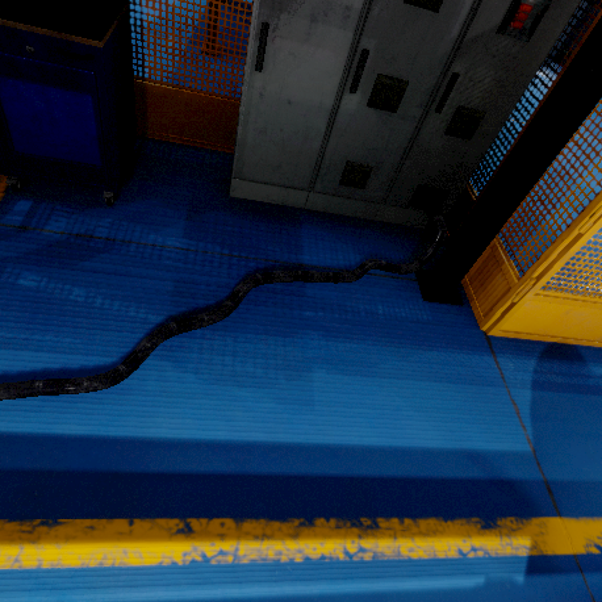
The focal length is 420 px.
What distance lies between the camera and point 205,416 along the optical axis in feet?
8.06

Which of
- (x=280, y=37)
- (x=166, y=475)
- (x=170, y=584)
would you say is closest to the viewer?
(x=170, y=584)

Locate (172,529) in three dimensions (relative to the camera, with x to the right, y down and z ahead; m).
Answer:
(-0.63, 1.11, 2.06)

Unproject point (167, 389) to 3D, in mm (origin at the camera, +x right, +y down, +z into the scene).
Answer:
(-792, 527, 2504)

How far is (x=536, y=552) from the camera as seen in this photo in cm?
240

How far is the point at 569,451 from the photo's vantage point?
114 inches

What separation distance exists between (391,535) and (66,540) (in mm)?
1607

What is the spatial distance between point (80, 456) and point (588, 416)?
3.44 meters

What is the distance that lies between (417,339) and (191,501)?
196 cm

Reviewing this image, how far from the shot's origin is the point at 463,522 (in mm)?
2409

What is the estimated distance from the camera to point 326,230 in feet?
12.6

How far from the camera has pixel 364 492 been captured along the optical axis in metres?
2.39

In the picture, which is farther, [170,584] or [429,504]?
[429,504]

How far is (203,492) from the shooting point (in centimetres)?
219

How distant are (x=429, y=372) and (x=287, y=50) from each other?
8.10 ft

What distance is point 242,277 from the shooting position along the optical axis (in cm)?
322

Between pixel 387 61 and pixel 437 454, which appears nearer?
pixel 437 454

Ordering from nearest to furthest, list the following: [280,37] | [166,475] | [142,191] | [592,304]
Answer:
1. [166,475]
2. [280,37]
3. [592,304]
4. [142,191]

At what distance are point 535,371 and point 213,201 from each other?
302 centimetres

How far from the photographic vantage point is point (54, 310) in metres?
2.66

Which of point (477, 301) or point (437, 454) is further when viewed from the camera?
point (477, 301)

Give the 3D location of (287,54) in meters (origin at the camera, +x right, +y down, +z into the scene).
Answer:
(-0.10, -1.70, 2.91)

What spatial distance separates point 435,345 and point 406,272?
73 cm
